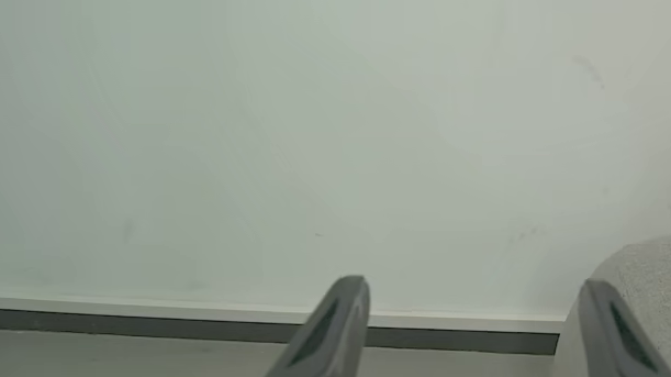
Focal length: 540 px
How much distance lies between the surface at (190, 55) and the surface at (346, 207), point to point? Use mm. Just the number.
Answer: 260
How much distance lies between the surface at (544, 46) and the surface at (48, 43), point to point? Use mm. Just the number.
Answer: 608
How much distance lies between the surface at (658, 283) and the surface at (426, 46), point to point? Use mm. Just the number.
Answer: 398
